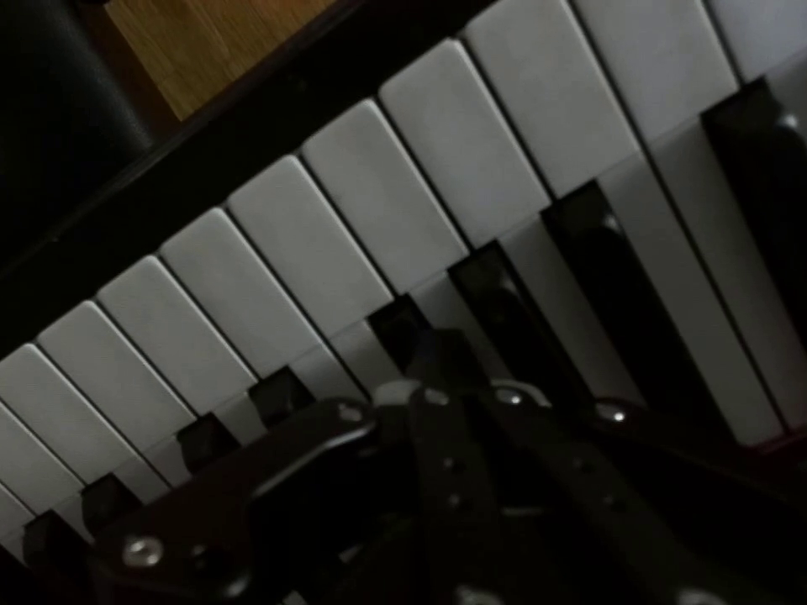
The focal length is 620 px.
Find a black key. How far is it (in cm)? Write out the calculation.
Pixel: (399, 323)
Opposite edges: (382, 346), (425, 317)
Span in the image = √((425 - 382)² + (346 - 317)²) = 52 px
Physical span ≈ 1.4 cm
Depth = focal length · physical span / span in the image = 620 · 1.4 / 52 = 16.7 cm
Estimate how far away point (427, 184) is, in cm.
15.5
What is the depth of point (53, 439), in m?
0.193
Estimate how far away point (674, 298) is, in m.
0.162
